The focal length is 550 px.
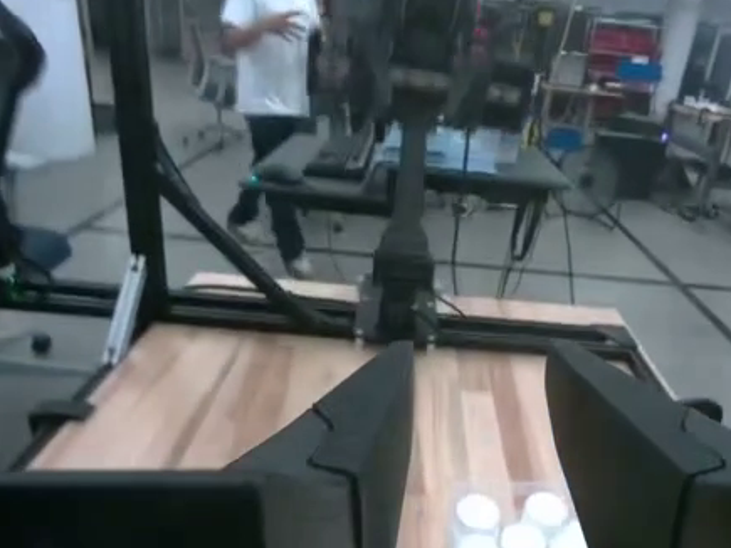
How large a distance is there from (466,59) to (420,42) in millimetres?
39

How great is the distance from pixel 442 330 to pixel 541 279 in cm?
259.8

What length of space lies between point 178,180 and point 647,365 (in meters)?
0.728

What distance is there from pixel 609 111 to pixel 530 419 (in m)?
4.626

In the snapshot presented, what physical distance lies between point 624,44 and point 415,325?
4.569 metres

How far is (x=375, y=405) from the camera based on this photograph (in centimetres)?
7.6

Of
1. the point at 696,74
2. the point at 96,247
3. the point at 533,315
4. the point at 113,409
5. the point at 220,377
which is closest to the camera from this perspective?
the point at 113,409

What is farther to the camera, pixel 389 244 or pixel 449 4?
pixel 389 244

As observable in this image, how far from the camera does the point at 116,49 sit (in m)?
0.681

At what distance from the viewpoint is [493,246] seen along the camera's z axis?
11.802 feet

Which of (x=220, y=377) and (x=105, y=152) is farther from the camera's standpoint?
(x=105, y=152)

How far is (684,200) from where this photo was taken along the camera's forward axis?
4850 mm

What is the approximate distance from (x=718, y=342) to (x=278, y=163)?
2541 mm

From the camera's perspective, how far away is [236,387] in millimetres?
721

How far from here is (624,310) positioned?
297.6 cm

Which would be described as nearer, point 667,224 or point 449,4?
point 449,4

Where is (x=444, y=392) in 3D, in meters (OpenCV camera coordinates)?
(0.107, 0.159, 0.727)

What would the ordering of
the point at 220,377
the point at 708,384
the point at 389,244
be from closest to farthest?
the point at 220,377, the point at 389,244, the point at 708,384

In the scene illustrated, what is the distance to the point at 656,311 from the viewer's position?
9.788 ft

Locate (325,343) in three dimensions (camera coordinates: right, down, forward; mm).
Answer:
(-57, 104, 828)

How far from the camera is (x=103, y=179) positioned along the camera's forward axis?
4.286m

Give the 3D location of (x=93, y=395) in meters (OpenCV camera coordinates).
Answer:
(-0.322, 0.146, 0.693)

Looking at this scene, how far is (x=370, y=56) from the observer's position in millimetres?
445
